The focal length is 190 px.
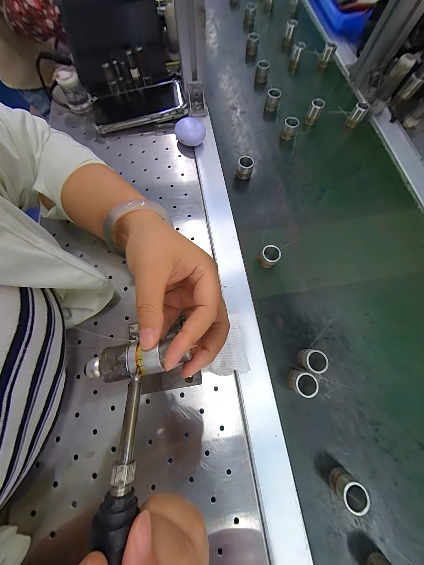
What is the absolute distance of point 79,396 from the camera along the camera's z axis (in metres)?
0.216

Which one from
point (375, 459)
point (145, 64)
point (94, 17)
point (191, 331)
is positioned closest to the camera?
point (191, 331)

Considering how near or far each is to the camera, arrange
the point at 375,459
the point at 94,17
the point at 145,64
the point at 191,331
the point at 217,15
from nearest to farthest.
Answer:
the point at 191,331 → the point at 375,459 → the point at 94,17 → the point at 145,64 → the point at 217,15

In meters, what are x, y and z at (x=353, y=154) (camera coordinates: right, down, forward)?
(0.256, -0.232, 0.339)

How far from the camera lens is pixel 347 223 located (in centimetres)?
29.6

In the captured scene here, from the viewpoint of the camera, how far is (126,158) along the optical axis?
1.044ft

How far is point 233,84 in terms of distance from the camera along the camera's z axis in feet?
1.200

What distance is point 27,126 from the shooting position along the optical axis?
0.200 metres

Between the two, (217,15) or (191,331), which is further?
(217,15)

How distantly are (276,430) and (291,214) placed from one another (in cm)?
29.4

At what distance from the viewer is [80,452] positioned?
202 millimetres

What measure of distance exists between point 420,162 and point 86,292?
57.0cm

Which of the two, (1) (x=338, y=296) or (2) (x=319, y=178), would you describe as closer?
(1) (x=338, y=296)

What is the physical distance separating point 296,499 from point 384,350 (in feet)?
0.646

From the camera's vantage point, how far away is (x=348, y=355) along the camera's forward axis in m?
0.238

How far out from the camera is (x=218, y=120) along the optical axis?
0.346 metres

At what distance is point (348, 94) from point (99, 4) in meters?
0.470

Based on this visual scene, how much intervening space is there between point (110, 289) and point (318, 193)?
13.66 inches

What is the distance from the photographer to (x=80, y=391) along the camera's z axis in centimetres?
21.8

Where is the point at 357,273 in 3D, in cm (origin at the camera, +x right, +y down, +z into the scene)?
(21.2, -1.3, 27.2)

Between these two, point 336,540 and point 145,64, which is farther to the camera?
point 145,64

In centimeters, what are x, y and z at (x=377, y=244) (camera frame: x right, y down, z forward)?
(25.1, -5.8, 28.5)

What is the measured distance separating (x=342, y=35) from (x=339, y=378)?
68.6cm
